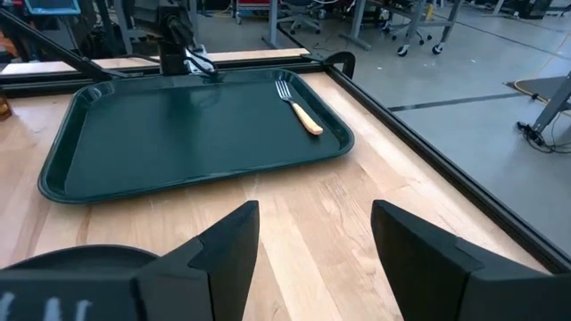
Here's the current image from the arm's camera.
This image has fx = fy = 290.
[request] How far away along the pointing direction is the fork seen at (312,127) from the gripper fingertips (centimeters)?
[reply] around 38.1 cm
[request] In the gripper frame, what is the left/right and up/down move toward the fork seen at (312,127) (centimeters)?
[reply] 3.2 cm right, then 6.3 cm down
